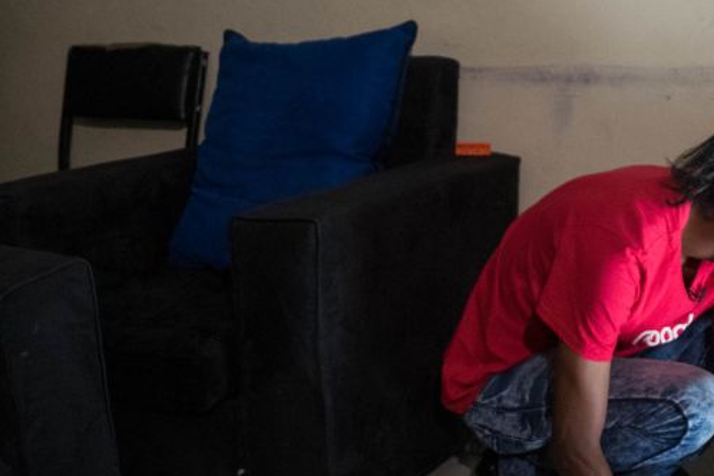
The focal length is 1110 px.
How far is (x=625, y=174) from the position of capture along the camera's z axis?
5.71 feet

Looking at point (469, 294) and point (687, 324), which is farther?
point (469, 294)

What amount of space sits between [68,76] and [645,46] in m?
1.60

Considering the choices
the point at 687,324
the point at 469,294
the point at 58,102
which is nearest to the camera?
the point at 687,324

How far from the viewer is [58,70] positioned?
10.6ft

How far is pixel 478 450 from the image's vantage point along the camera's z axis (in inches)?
90.2

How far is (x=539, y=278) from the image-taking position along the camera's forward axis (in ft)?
5.77

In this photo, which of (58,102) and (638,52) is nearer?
(638,52)

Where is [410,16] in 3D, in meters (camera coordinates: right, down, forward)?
(0.12, -0.51, 2.53)

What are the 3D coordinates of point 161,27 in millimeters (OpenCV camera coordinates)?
(-518, -558, 2970)

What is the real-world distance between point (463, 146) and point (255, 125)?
0.45 meters

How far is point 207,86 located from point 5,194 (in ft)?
2.99

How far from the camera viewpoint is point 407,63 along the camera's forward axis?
2333 millimetres

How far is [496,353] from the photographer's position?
74.2 inches

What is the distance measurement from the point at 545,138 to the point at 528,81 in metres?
0.13

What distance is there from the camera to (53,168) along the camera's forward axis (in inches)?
131

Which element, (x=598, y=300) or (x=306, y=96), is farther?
(x=306, y=96)

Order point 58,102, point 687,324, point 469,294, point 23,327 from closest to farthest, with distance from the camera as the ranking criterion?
1. point 23,327
2. point 687,324
3. point 469,294
4. point 58,102

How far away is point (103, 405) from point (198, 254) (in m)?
0.69

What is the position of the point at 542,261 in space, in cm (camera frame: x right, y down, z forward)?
(29, 4, 175)

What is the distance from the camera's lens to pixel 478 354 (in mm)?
1941

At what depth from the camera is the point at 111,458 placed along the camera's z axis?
5.53 feet

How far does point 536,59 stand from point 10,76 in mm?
1741
